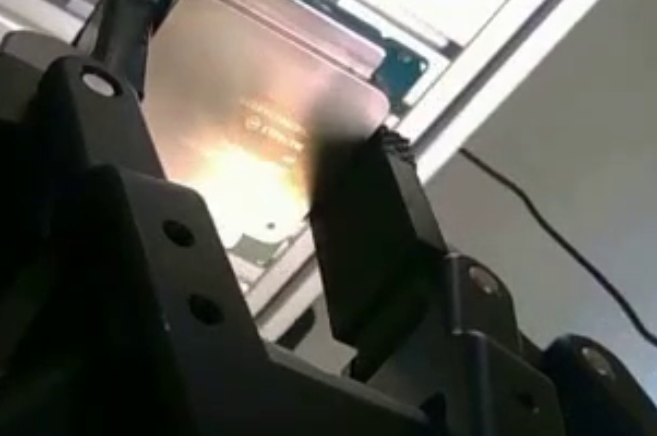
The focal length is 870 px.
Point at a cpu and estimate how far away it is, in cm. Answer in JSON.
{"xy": [258, 114], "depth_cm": 13.8}
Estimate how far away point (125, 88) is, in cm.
11.1
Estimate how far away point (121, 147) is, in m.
0.097
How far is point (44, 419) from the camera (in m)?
0.071
